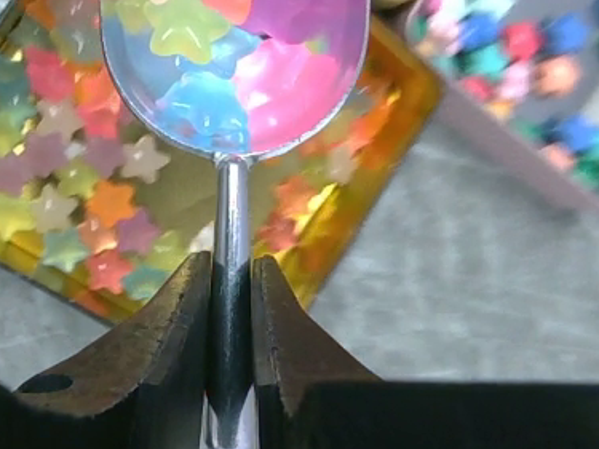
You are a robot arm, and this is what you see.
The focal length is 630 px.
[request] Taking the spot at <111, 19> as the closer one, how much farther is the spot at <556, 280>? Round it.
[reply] 10 inches
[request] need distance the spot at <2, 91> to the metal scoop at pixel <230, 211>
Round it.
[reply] 7 inches
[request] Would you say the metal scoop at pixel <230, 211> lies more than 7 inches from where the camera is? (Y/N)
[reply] N
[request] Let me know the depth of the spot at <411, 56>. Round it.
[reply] 11 inches
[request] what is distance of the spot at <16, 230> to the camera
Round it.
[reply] 11 inches
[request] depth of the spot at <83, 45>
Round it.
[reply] 10 inches
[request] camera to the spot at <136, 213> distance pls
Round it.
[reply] 11 inches
